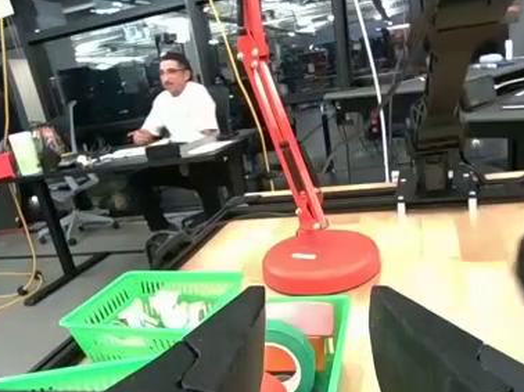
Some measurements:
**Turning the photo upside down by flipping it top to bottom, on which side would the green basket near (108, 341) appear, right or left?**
left

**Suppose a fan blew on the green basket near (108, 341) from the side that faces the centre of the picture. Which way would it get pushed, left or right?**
left

